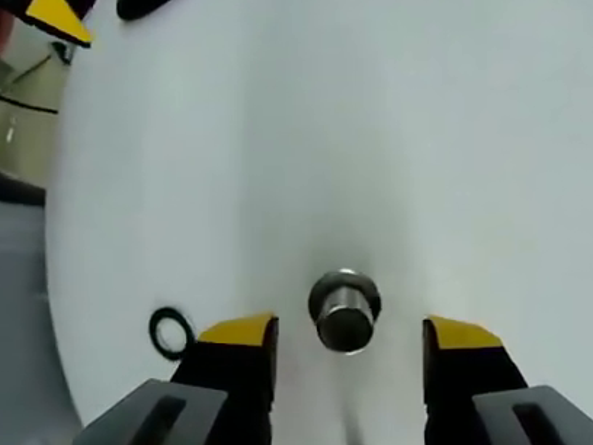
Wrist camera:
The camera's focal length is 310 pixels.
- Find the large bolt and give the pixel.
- (343, 309)
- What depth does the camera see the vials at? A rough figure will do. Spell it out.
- No vials in view.
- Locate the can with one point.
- No can visible.
